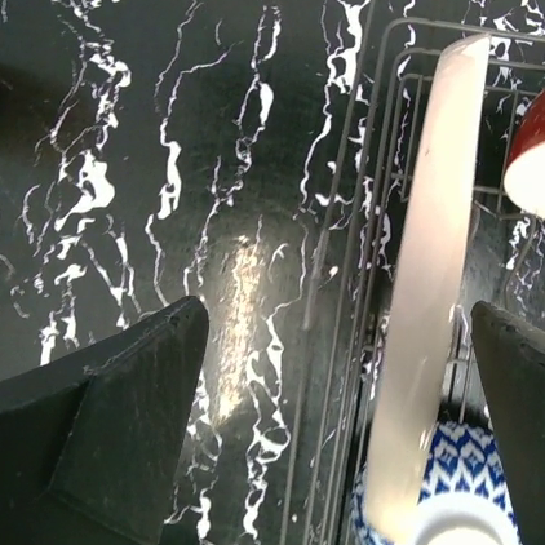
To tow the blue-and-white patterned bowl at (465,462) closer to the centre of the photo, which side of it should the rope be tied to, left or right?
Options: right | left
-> left
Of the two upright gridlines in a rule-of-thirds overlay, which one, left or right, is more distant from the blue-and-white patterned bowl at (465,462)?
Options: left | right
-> left
